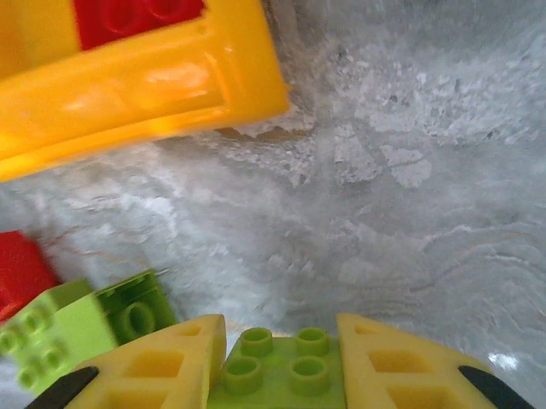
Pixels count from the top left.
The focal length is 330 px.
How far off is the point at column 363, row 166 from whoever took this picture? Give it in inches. 4.3 in
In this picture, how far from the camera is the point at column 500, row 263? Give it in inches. 4.0 in
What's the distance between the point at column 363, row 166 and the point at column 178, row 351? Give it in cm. 7.7 cm
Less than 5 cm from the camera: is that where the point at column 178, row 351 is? nope
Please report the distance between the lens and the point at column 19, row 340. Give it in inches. 5.0 in
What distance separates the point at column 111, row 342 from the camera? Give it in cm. 10.3 cm
